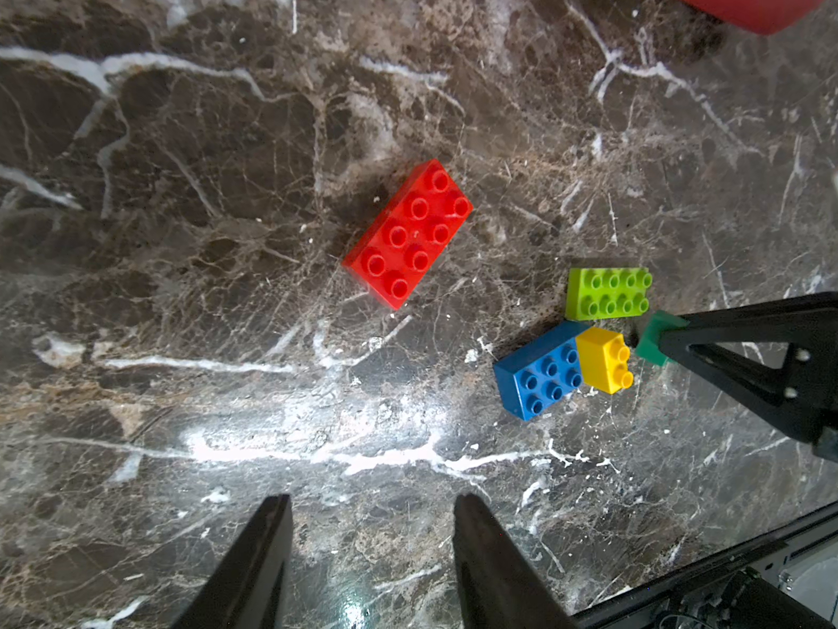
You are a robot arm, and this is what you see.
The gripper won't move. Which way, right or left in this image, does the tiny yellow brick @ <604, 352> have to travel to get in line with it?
Left.
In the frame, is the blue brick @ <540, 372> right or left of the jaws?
Right.
